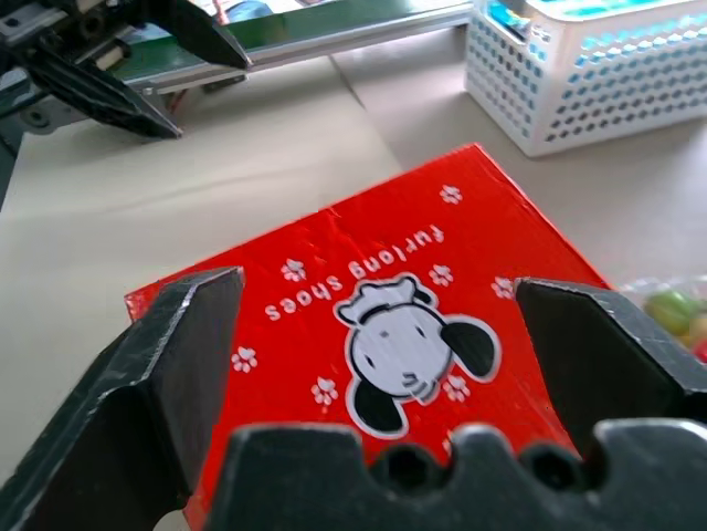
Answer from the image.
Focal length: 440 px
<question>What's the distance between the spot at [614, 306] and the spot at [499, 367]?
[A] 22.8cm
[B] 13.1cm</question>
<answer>B</answer>
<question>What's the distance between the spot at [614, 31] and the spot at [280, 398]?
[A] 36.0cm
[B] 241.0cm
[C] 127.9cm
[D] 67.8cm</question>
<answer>A</answer>
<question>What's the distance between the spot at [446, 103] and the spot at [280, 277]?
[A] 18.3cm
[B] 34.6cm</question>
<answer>B</answer>
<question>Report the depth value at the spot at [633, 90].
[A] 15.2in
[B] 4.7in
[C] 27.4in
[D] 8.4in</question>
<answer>A</answer>
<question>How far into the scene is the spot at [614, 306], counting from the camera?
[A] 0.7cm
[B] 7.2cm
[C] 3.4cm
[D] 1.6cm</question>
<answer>B</answer>
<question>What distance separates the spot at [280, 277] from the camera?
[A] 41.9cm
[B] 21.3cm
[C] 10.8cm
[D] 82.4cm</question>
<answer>B</answer>
